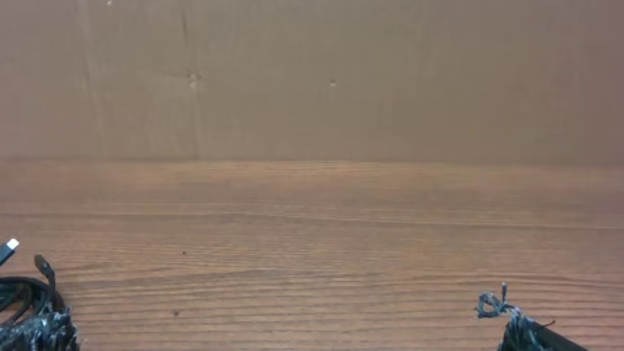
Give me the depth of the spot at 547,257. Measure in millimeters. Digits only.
431
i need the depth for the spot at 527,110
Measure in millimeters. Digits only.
604
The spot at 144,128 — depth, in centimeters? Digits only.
62.5
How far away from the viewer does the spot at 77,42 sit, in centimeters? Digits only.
57.3
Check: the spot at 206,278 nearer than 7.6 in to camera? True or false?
False.
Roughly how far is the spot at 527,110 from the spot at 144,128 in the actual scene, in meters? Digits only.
0.535
